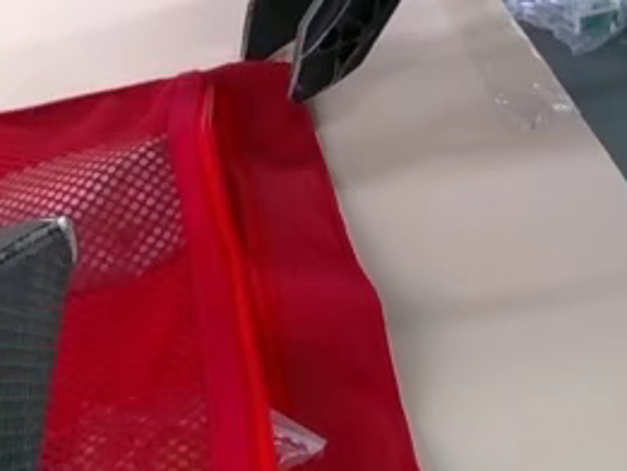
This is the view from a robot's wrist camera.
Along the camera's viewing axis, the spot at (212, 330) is 28.0 centimeters out.
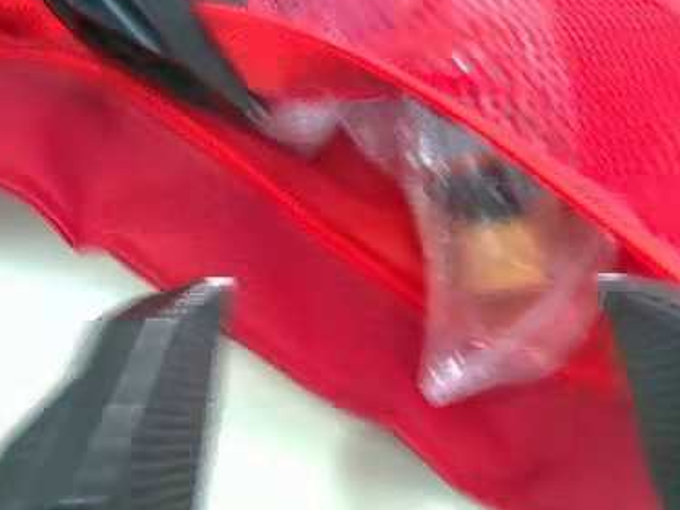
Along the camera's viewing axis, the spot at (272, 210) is 15.7 centimeters out.
